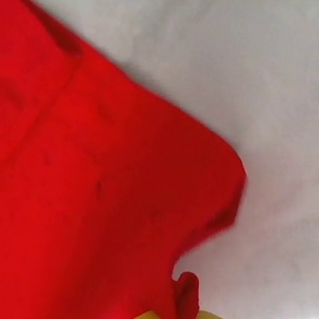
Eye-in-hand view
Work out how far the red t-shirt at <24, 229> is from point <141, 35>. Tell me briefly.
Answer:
Close to 146 mm.
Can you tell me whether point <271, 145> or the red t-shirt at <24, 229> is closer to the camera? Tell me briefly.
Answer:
Point <271, 145>, by the look of it.
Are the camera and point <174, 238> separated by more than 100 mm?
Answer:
yes
